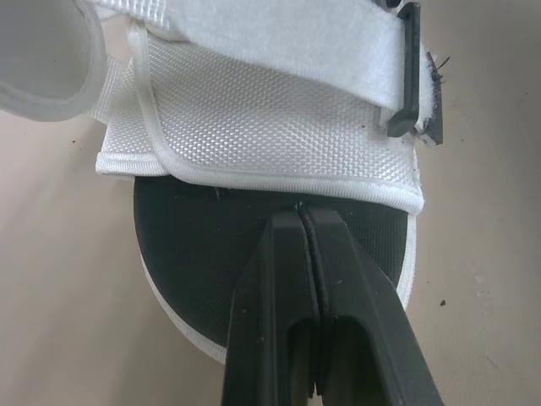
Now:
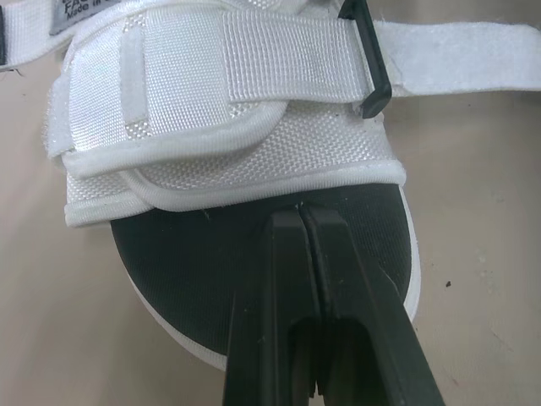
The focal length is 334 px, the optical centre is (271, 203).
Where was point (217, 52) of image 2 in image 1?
moved
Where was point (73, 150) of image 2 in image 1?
moved
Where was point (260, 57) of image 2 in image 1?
moved
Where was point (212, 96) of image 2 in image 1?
moved
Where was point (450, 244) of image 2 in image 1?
[446, 262]
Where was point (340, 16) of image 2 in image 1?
moved
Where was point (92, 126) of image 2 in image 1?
moved
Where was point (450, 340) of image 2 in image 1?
[442, 361]
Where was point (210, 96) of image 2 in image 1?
moved
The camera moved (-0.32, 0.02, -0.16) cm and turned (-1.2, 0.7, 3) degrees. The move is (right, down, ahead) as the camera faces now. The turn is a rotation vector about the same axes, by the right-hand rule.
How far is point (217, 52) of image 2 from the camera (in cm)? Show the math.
In image 1: it moved, so can't triangulate
Depth ≈ 8.6 cm
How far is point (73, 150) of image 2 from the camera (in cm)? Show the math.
In image 1: it moved, so can't triangulate
Depth ≈ 9.4 cm
